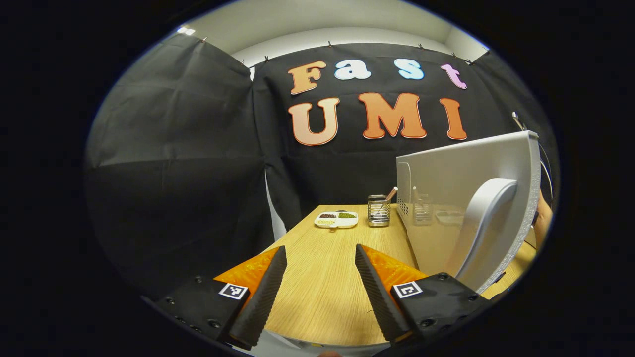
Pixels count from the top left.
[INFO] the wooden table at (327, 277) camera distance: 25.1 centimeters
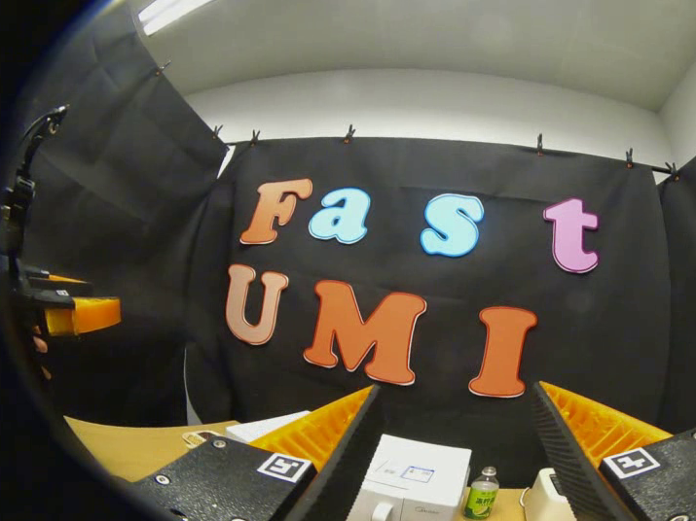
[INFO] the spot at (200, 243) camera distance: 115.6 centimeters
